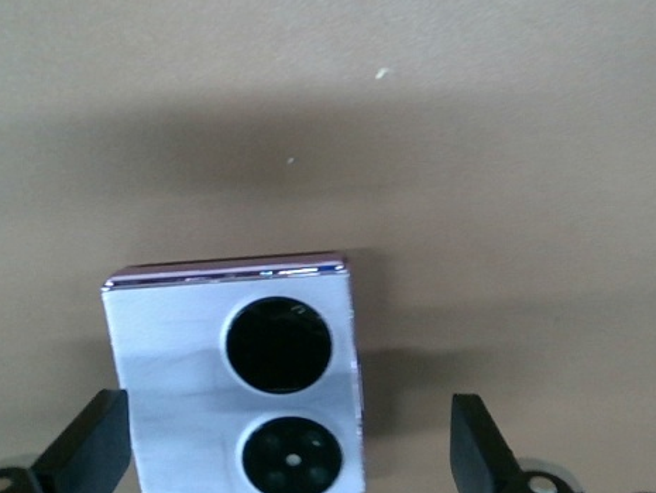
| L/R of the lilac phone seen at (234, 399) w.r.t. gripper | Left |
